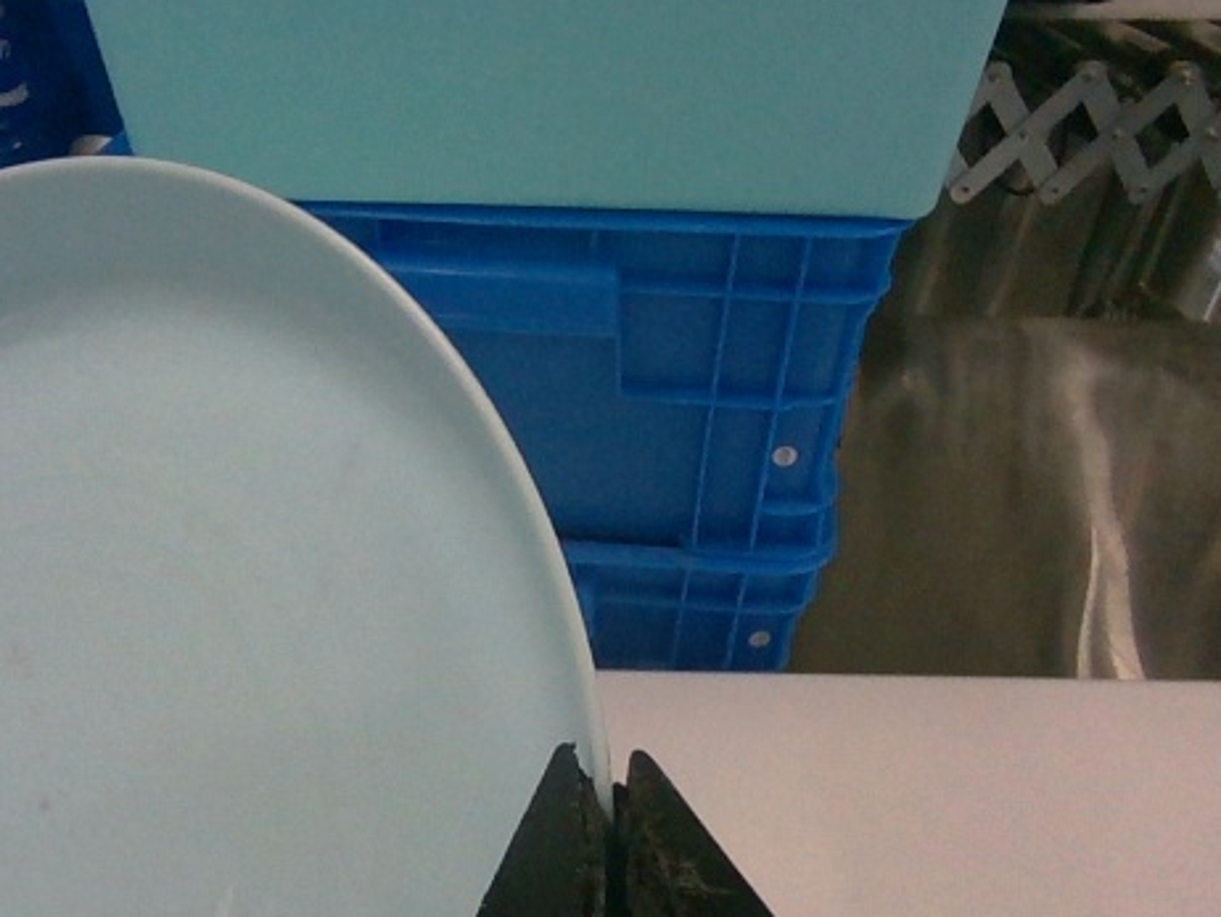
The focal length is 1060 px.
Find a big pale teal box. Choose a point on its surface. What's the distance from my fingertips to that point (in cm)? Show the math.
Where the fingertips would meet: pixel (592, 778), depth: about 10.1 cm
Big pale teal box: pixel (669, 46), depth: about 35.1 cm
Ahead = object depth - fingertip depth = 35.1 - 10.1 = 25.0 cm
Right of the fingertips: about 4.8 cm
Down from the fingertips: about -18.7 cm
Straight-line distance = sqrt(ahead^2 + right^2 + down^2) = sqrt(25.0^2 + 4.8^2 + (-18.7)^2) = 31.6 cm
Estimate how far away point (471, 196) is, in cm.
38.9
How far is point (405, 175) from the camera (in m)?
0.386
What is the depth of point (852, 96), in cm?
35.7
